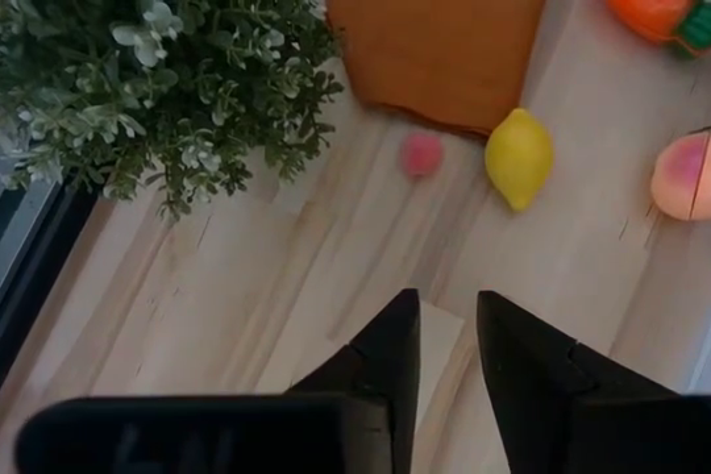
Q: Rotating the image by a full turn, which half holds the potted plant, right or left? Return JSON.
A: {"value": "left"}
Q: If the gripper's lateral error is its position minus the potted plant's, with leftward positive in the camera view, is that error negative or positive? Return JSON.
A: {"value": "negative"}
